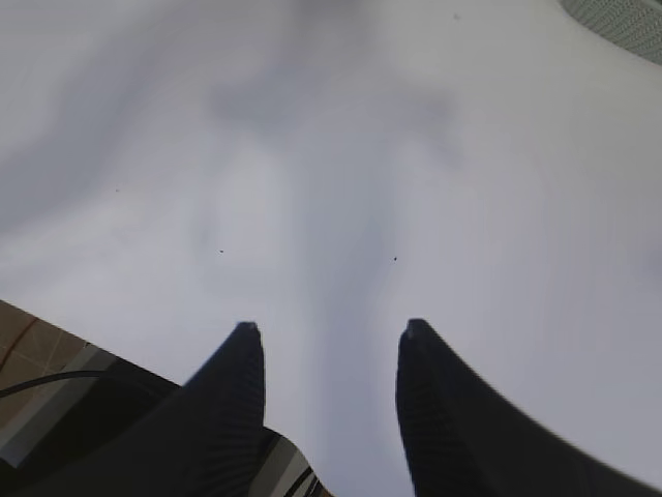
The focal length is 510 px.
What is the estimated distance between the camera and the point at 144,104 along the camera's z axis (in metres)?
0.393

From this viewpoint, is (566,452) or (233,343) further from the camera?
(233,343)

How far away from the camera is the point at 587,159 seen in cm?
36.5

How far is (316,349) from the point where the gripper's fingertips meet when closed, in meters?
0.260

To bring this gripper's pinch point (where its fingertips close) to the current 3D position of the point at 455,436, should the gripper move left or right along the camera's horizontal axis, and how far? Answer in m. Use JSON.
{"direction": "right", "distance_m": 0.019}

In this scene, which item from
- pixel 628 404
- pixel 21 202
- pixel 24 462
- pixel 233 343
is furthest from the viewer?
pixel 24 462

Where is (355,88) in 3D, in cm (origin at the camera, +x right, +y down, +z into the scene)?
(1.6, -10.5, 38.0)

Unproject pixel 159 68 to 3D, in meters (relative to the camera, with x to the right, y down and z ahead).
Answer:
(-0.133, -0.124, 0.393)

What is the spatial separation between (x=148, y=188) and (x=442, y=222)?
8.78 inches

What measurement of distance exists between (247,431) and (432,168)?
302 mm

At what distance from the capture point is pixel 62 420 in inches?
19.20

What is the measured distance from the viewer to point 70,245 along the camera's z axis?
1.289 ft

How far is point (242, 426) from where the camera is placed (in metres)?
0.093

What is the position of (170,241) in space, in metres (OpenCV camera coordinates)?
(-0.124, 0.009, 0.386)

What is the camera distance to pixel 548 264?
36.3cm

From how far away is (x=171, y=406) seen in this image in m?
0.081

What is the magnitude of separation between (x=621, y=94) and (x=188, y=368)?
14.61 inches

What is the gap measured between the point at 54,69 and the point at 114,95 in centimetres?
5.3

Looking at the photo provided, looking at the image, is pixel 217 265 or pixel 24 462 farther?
pixel 24 462

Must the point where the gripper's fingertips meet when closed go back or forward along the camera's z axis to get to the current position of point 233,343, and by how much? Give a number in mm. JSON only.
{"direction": "back", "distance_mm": 18}

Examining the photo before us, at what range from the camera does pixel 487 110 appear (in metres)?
0.372

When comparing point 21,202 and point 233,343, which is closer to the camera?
point 233,343

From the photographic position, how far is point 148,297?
386mm

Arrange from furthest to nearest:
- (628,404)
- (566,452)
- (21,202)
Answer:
(21,202)
(628,404)
(566,452)

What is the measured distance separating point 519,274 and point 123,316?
295 mm

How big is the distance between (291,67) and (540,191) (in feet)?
0.671

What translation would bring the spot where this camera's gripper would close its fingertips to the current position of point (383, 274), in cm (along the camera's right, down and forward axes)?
(3.8, 0.8, 25.1)
